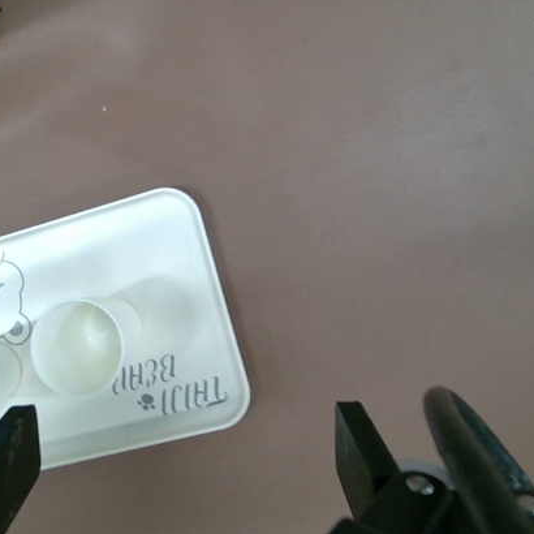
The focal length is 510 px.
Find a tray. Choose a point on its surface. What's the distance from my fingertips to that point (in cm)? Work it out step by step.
Where the fingertips would meet: pixel (186, 410), depth ≈ 16.4 cm
Tray: pixel (140, 250), depth ≈ 46.4 cm
Ahead = object depth - fingertip depth = 46.4 - 16.4 = 30.0 cm
Right of the fingertips ≈ -6.2 cm
Down from the fingertips ≈ -3.8 cm
Distance = √(ahead² + right² + down²) = √(30.0² + (-6.2)² + (-3.8)²) = 30.9 cm
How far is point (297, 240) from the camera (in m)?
0.447
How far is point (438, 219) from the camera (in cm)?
43.1
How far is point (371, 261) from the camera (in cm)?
43.8
